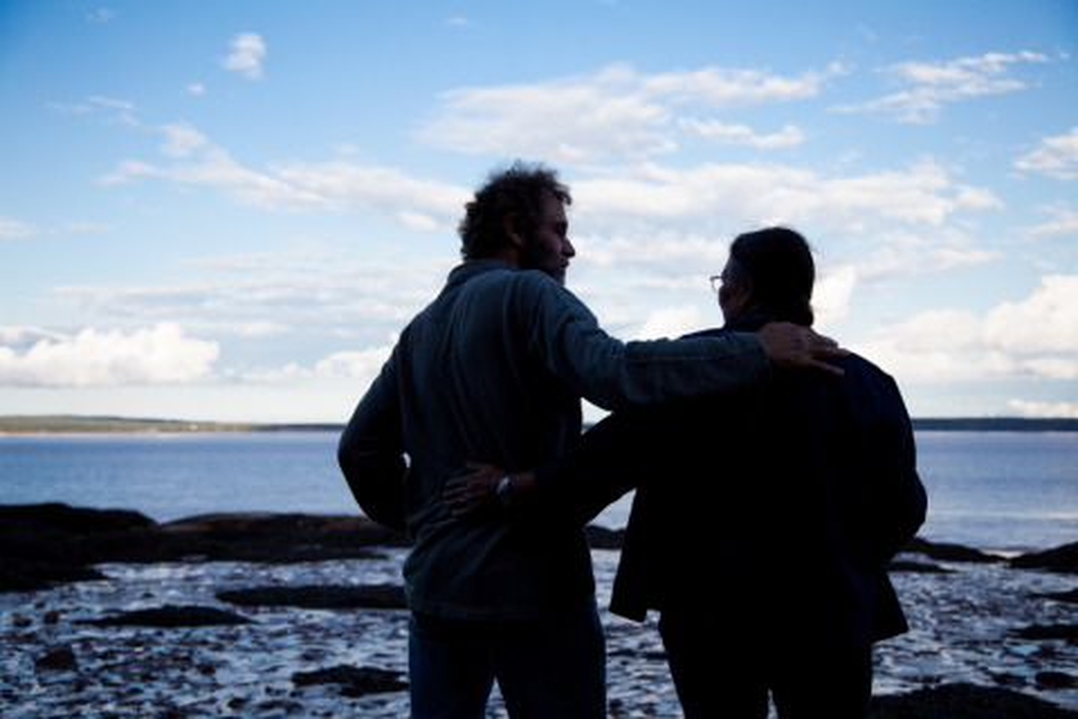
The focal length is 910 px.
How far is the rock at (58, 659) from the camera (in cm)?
812.5
